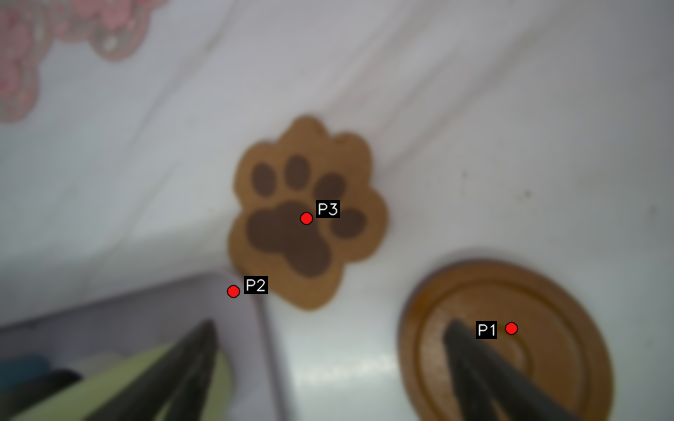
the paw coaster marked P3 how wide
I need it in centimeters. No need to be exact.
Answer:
12cm.
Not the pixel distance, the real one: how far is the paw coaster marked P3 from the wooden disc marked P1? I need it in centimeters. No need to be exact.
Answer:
14cm.
